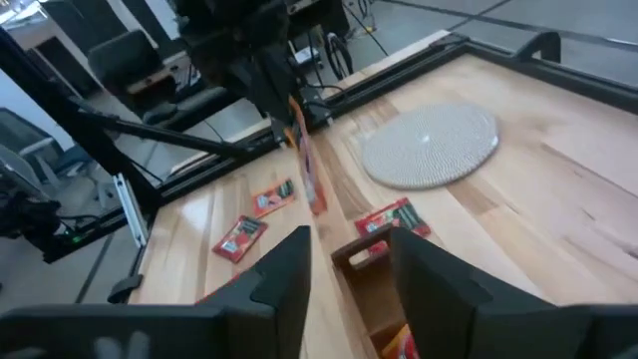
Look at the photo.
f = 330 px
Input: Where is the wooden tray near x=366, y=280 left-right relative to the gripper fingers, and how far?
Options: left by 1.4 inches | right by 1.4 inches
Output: right by 1.4 inches
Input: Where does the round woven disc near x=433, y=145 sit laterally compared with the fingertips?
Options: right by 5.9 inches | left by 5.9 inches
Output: right by 5.9 inches
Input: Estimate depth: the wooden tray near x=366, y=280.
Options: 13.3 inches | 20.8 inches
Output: 13.3 inches
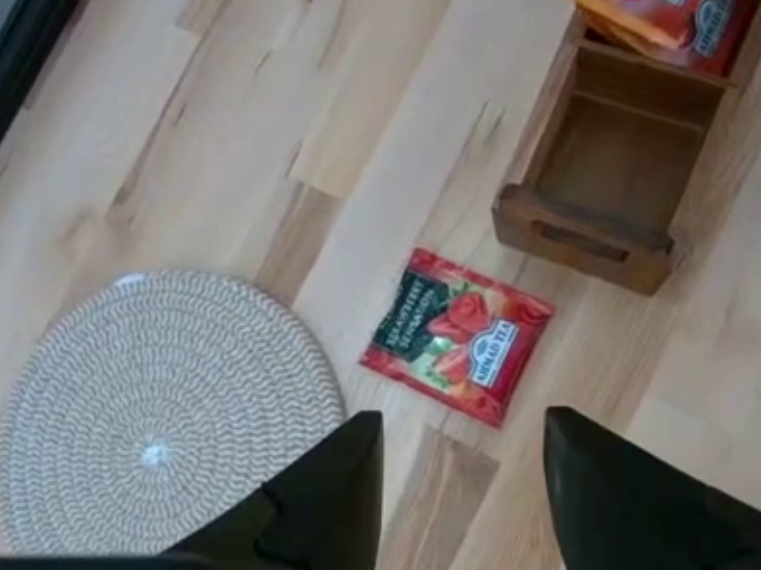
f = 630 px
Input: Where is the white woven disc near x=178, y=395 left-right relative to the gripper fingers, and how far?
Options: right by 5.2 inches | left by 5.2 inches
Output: left by 5.2 inches
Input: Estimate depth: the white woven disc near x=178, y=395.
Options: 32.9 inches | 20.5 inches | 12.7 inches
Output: 12.7 inches
